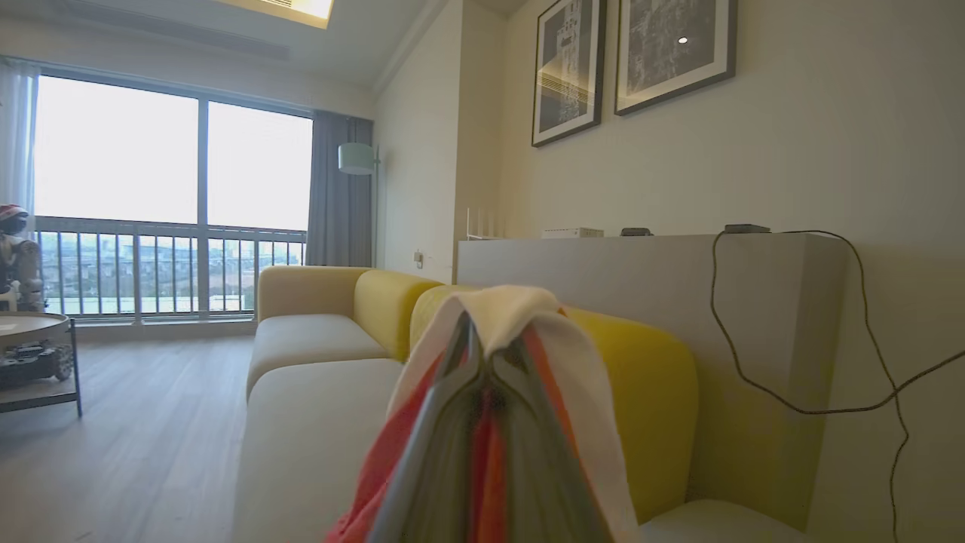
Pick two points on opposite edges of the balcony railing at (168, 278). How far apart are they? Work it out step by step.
True span: about 72.3 cm
Edge pixels: (166, 317), (171, 223)
Apparent span = sqrt((171 - 166)^2 + (317 - 223)^2) = 94 px
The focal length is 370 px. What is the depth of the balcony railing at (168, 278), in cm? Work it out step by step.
Depth = focal length * true span / apparent span = 370 * 72.3 / 94 = 284.6 cm
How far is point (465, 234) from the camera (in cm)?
199.1
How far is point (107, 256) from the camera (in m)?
2.601
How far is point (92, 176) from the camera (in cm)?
253.4
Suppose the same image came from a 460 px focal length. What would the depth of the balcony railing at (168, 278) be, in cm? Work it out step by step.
Depth = focal length * true span / apparent span = 460 * 72.3 / 94 = 353.8 cm
